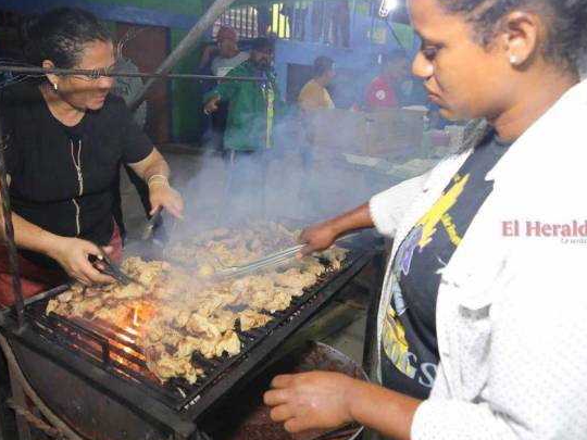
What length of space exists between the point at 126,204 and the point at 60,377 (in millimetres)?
7079

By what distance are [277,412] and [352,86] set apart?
14.4 m

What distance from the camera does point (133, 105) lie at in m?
3.77

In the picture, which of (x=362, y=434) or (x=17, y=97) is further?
(x=362, y=434)

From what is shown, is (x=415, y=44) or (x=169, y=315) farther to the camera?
(x=415, y=44)

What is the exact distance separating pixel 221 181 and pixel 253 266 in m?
4.61

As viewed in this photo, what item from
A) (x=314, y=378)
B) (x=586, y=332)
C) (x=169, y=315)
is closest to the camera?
(x=586, y=332)

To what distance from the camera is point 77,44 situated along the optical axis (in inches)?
87.7

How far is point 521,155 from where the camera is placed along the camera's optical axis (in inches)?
41.7

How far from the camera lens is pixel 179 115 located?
561 inches

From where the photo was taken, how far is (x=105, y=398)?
166 centimetres

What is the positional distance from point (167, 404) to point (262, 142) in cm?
575

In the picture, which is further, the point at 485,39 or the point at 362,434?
the point at 362,434

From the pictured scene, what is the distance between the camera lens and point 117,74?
189 cm

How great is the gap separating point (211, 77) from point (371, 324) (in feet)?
7.08

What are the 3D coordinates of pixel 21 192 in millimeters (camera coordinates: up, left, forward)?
(148, 1463, 2467)

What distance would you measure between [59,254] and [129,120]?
121 cm

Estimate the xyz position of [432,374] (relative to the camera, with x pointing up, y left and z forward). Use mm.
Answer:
(-471, -425, 1390)

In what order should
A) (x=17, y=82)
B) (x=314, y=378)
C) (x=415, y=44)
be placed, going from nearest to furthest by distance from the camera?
(x=314, y=378)
(x=17, y=82)
(x=415, y=44)

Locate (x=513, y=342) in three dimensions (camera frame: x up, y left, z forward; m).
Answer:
(-0.24, -0.42, 0.87)

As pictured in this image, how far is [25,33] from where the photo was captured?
246 centimetres

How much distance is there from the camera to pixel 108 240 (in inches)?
119

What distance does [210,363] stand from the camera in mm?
1777
